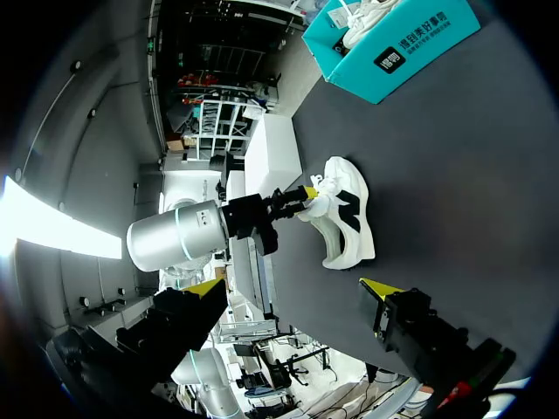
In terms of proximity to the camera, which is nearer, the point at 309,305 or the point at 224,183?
the point at 309,305

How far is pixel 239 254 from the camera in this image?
2.037 metres

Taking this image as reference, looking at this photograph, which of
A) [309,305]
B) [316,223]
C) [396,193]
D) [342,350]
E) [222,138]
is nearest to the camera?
[396,193]

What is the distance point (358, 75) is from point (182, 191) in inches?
203.75

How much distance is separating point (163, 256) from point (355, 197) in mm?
413

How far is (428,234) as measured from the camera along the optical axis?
0.913 feet

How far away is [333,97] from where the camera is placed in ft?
1.659

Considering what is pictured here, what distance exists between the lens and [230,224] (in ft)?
1.015

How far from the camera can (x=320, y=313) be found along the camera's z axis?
602mm

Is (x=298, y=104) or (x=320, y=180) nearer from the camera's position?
(x=320, y=180)

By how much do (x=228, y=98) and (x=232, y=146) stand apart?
5.877 feet

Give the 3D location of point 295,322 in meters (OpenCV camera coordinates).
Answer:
(0.015, 0.528, 0.788)

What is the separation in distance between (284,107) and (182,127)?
227.3cm

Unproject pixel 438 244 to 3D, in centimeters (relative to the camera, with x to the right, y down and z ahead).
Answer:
(26.9, 5.5, 25.6)

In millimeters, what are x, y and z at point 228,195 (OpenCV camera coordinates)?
(-668, -195, 1821)

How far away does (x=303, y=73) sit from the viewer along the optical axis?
2092 millimetres

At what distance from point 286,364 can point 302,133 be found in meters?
2.079

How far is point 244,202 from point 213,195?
465.6 cm

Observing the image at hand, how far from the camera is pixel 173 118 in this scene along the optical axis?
2.643 m

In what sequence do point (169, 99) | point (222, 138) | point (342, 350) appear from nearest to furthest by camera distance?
point (342, 350) → point (169, 99) → point (222, 138)

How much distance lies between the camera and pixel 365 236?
395 mm

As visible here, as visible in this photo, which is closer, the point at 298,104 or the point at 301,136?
the point at 301,136

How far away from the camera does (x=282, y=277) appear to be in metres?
0.914
